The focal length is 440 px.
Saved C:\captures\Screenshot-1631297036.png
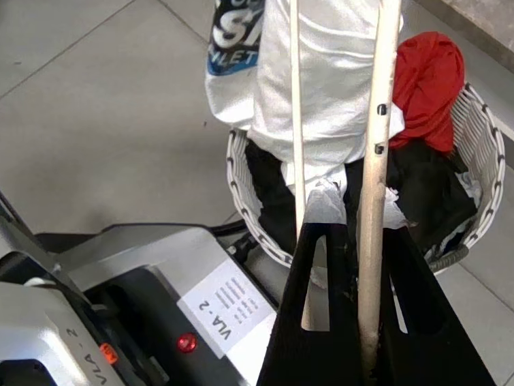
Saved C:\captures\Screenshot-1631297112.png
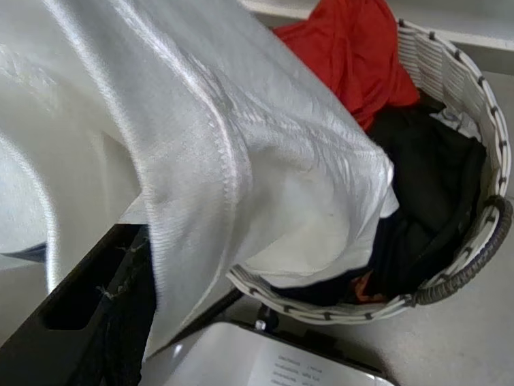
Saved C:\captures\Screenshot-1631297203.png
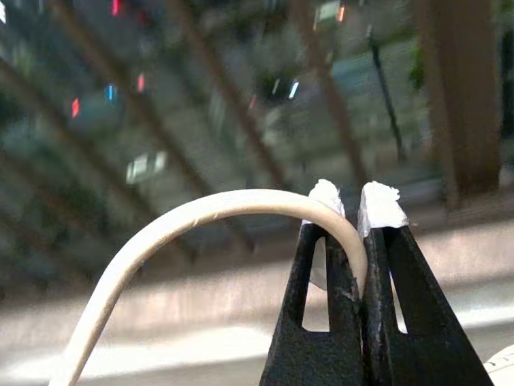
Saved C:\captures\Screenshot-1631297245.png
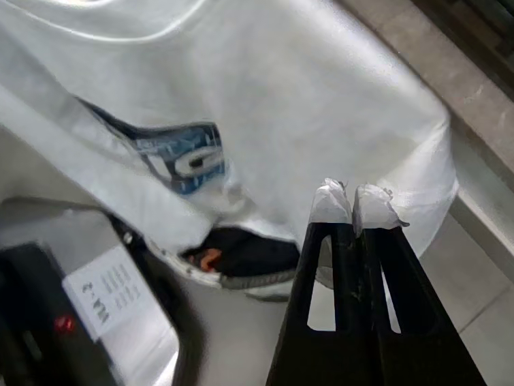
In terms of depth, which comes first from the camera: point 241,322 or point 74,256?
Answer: Point 74,256.
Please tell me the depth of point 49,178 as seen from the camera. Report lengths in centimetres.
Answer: 100.5 centimeters.
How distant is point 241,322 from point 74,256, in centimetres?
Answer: 34.4 centimeters.
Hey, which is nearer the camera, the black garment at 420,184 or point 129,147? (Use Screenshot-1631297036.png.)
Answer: The black garment at 420,184.
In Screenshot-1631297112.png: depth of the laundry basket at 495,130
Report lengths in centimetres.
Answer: 44.7 centimeters.
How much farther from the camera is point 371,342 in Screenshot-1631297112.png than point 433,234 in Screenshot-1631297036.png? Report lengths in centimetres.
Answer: 22.7 centimeters.
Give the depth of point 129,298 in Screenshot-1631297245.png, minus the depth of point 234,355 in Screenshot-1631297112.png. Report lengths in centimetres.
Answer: 9.2 centimeters.
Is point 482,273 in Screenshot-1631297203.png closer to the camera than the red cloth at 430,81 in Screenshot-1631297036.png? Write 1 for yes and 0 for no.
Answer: 0
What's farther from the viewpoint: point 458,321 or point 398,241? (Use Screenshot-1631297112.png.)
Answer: Point 458,321.
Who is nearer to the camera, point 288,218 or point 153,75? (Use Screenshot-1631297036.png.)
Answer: Point 288,218.
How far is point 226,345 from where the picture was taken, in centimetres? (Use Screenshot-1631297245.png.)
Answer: 85.3 centimeters.
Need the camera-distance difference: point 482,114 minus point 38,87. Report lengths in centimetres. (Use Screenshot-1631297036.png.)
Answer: -54.8 centimeters.
